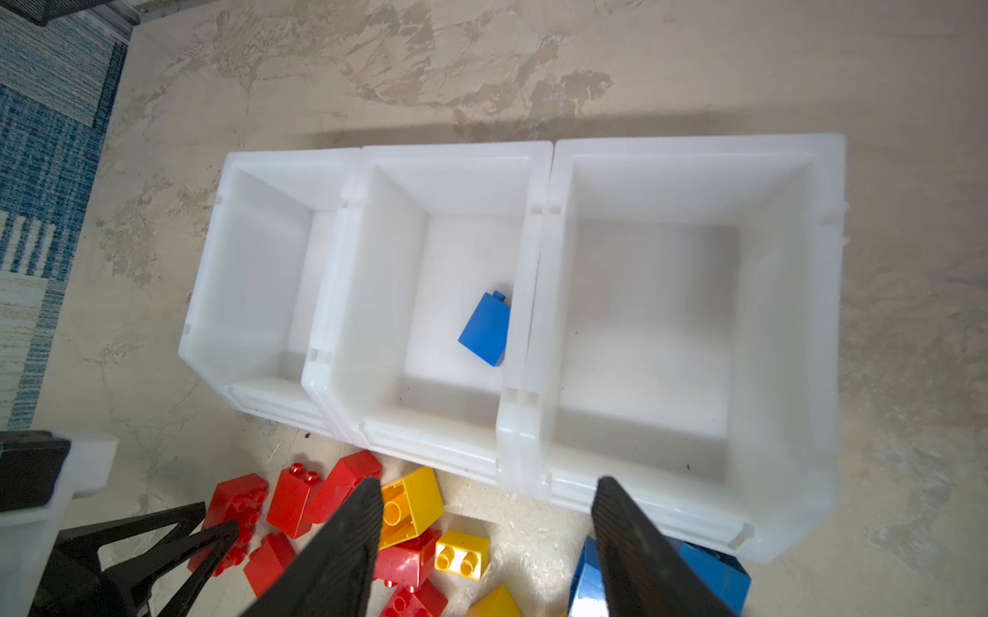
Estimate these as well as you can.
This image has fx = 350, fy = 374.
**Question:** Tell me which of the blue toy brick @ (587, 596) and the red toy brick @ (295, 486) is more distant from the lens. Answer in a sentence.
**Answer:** The farther one is the red toy brick.

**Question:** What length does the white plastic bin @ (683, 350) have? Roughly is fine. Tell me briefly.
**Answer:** About 18 centimeters, I think.

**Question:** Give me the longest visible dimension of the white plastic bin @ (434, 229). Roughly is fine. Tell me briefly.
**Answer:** close to 19 centimeters

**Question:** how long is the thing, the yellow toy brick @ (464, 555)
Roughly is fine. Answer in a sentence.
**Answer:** I make the yellow toy brick @ (464, 555) about 4 centimeters.

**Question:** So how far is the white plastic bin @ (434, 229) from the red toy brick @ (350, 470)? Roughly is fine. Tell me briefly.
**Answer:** roughly 18 centimeters

